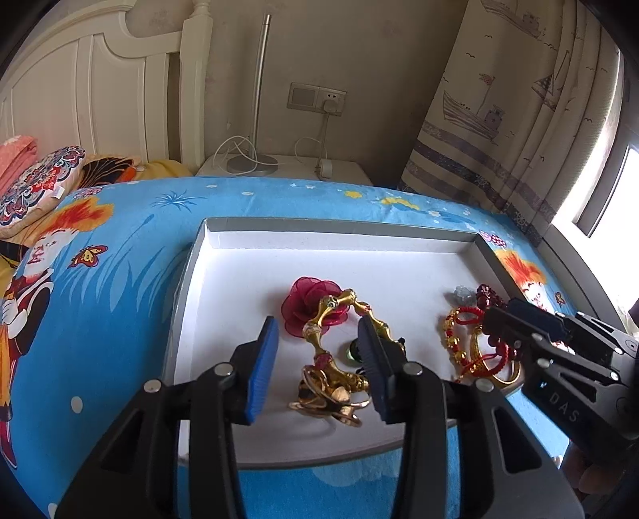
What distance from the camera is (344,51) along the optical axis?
0.54 meters

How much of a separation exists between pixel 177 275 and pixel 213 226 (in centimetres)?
5.0

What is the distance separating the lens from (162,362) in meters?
0.12

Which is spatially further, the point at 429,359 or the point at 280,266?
the point at 280,266

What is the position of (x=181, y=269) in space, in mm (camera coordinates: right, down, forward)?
(-111, 5, 178)

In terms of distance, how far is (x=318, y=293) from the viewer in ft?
0.51

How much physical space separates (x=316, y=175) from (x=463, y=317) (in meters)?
0.58

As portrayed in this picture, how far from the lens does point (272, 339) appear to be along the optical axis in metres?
0.11

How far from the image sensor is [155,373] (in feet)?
0.39

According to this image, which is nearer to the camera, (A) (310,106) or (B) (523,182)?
(B) (523,182)

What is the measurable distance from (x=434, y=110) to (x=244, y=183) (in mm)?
543

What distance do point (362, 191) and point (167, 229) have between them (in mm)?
240

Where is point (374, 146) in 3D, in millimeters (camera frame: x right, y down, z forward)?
(196, -411, 785)

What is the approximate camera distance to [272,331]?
0.11 meters

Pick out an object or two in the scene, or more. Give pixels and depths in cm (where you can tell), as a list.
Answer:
- gold link bracelet (316,338)
- grey-rimmed white tray (332,224): 20.9 cm
- white headboard (100,100)
- ship-print curtain (499,120): 41.2 cm
- lamp (256,164): 62.6 cm
- red rose ornament (304,304): 15.4 cm

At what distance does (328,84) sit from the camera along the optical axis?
2.025 feet

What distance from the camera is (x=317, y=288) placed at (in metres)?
0.16

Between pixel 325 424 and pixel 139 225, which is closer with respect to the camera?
pixel 325 424
